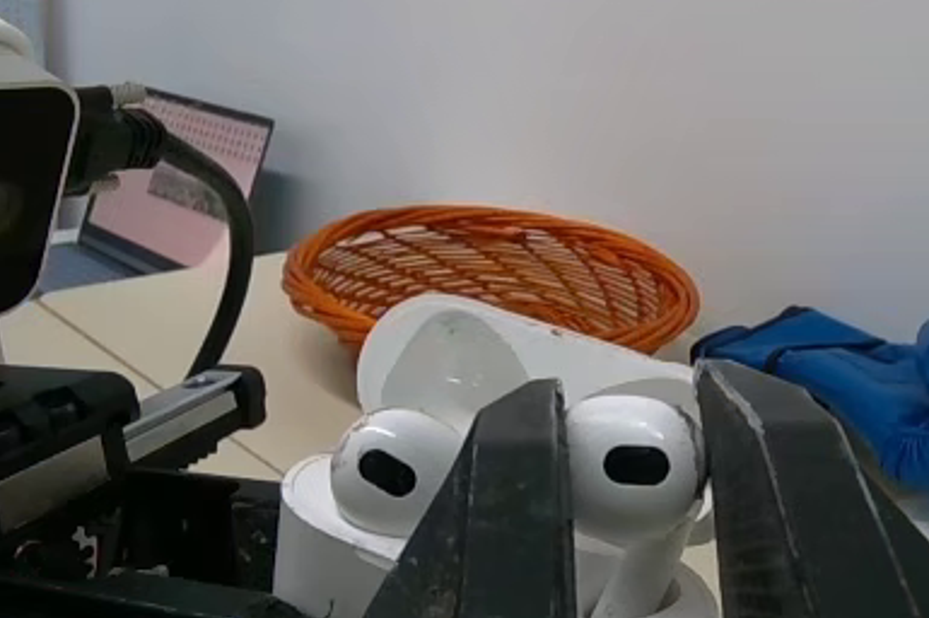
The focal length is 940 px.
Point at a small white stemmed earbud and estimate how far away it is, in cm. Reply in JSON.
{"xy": [392, 462], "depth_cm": 10.3}
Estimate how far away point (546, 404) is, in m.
0.09
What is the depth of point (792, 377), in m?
0.57
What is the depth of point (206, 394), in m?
0.17
